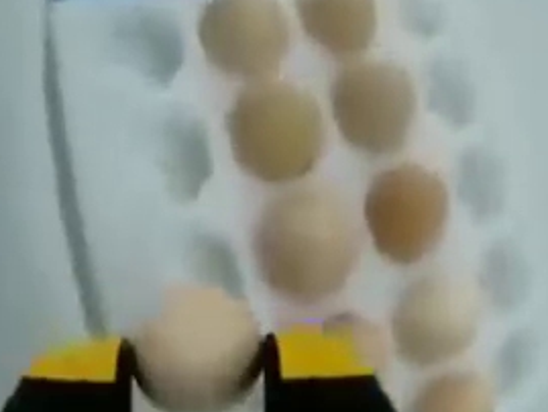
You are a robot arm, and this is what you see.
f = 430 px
the picked egg at pixel column 196, row 347 camera distance: 100 mm.
range offset the surface at column 51, row 156 behind the surface at column 261, row 359: 82 mm.
range to the surface at column 208, row 66: 186 mm.
the surface at column 455, row 262 depth value: 201 mm.
camera-nearest of the surface at column 221, row 309 and the surface at column 3, row 33: The surface at column 221, row 309.
distance from camera to the surface at column 1, row 398: 172 mm.
